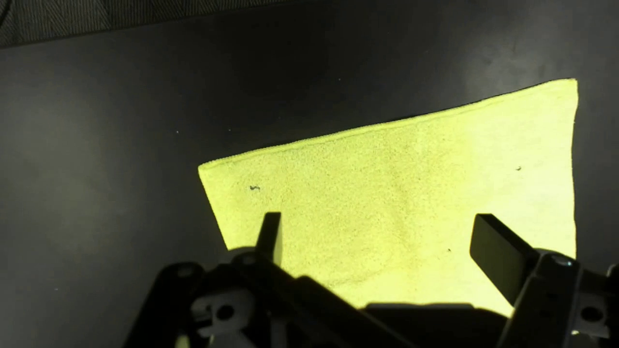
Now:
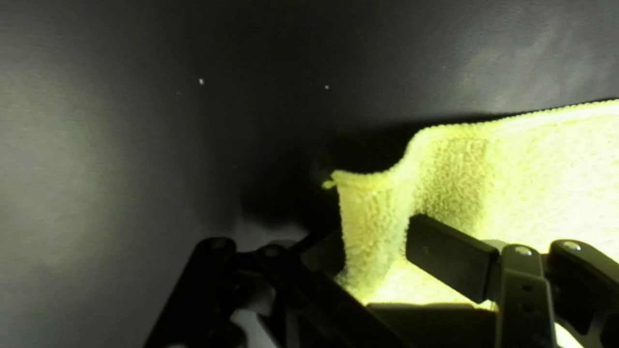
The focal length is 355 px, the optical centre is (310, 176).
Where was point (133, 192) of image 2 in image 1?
[155, 172]
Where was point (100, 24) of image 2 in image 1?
[139, 106]
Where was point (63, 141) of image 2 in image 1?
[126, 153]
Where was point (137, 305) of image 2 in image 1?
[160, 225]
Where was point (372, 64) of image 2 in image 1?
[250, 112]
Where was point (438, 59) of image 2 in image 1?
[279, 108]
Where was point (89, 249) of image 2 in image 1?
[138, 199]
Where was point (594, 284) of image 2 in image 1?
on the gripper
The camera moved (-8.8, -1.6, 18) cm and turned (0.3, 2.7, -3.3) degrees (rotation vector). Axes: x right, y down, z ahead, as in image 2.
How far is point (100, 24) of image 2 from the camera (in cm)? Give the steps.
Same point in image 1: (139, 106)
Lens distortion: small
Corrected for the turn = (139, 106) rotated by (-0.3, -2.7, 3.3) degrees = (123, 96)
Disparity in y = 96 - 24 = 72 px
Pixels from centre = 96 - 176 = -80 px
Depth = (focal length * move down - pixels from centre * move ahead) / disparity = (355 * (-1.6) - (-80) * 18) / 72 = (-568 - (-1440)) / 72 = 872 / 72 = 12.1 cm
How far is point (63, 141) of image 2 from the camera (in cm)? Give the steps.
Same point in image 1: (126, 153)
Lens distortion: small
Corrected for the turn = (126, 153) rotated by (-0.3, -2.7, 3.3) degrees = (106, 143)
Disparity in x = 106 - 63 = 43 px
Pixels from centre = 106 - 310 = -204 px
Depth = (focal length * move right - pixels from centre * move ahead) / disparity = (355 * (-8.8) - (-204) * 18) / 43 = (-3124 - (-3672)) / 43 = 548 / 43 = 12.7 cm
